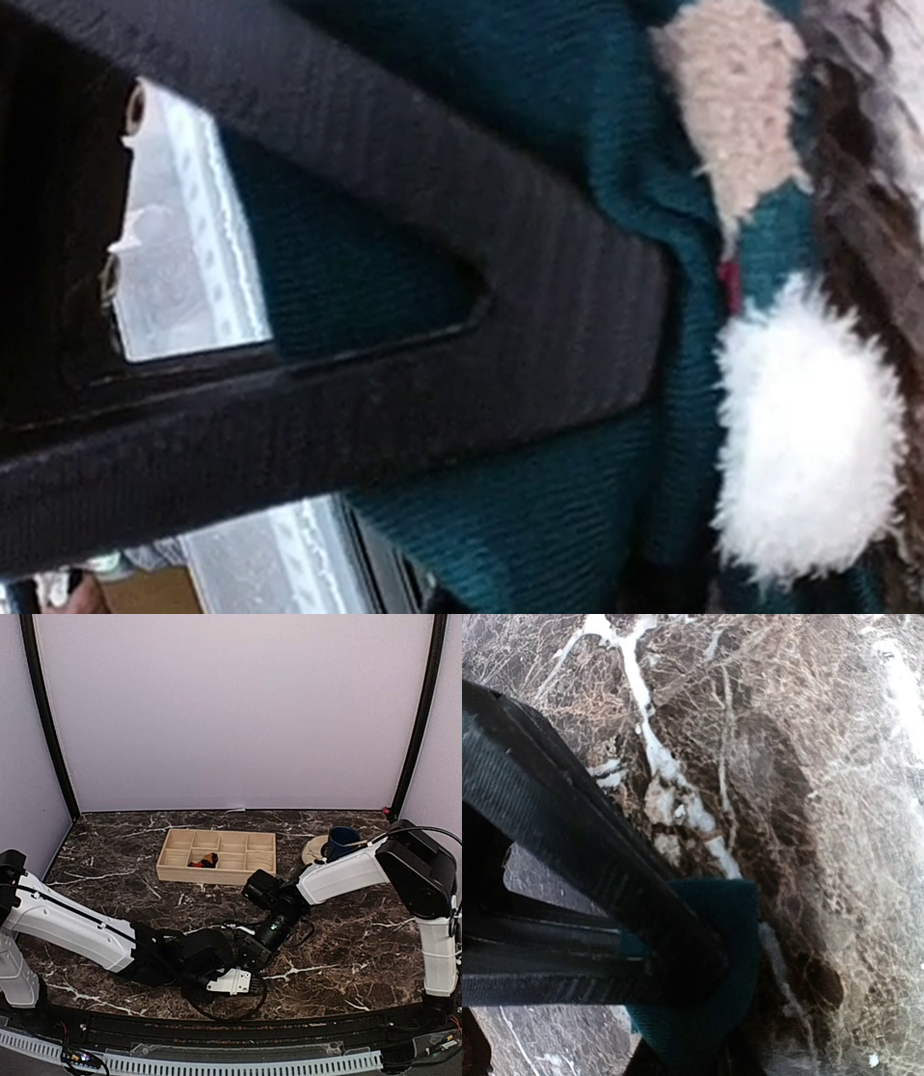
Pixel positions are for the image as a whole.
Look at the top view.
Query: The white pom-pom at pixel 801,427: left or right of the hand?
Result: Right
